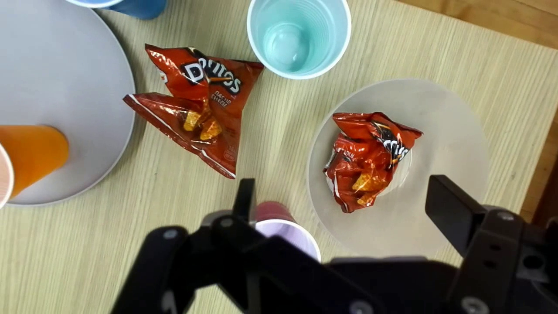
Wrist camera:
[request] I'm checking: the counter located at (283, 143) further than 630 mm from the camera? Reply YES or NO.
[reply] NO
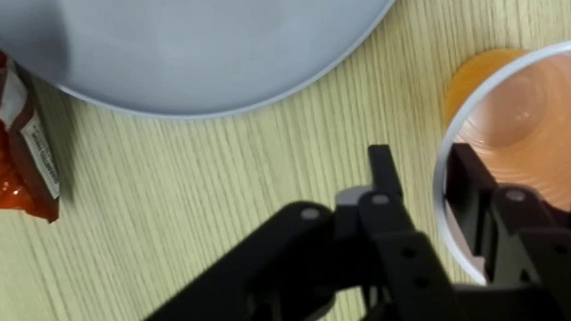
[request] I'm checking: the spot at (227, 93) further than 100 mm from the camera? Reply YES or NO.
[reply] YES
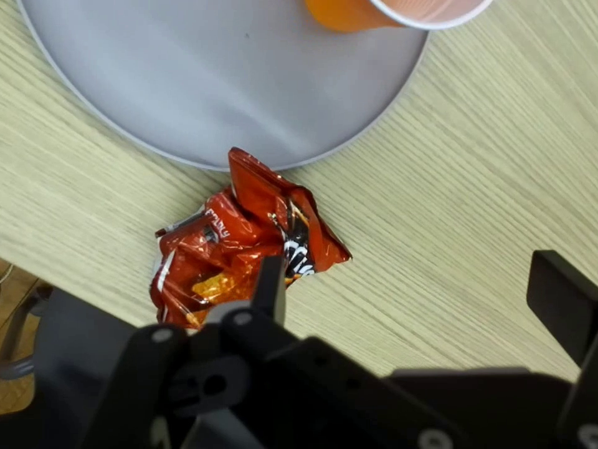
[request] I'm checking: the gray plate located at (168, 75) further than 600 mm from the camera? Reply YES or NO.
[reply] NO
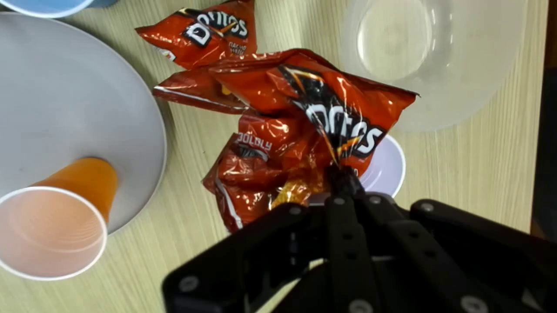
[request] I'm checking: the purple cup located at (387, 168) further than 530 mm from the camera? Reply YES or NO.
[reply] NO
